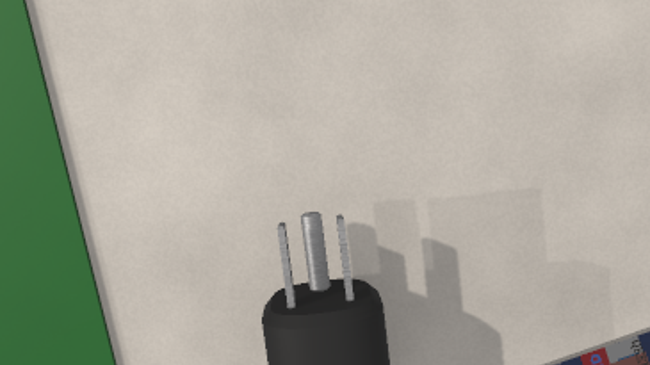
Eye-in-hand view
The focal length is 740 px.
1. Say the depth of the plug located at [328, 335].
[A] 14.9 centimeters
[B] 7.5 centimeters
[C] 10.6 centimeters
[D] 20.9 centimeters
A
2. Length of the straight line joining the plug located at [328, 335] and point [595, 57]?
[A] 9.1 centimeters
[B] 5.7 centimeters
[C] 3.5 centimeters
A
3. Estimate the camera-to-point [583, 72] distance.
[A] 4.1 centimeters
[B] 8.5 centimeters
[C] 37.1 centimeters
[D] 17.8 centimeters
D
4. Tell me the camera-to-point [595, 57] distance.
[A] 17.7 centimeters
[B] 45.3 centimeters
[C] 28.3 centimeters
A
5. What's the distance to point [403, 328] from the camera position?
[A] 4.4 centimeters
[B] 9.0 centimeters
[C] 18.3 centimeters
C
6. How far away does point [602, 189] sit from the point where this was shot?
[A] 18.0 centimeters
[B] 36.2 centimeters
A
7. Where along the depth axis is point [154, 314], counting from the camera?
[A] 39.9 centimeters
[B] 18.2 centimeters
B
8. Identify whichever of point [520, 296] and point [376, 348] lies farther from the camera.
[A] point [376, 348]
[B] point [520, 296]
B
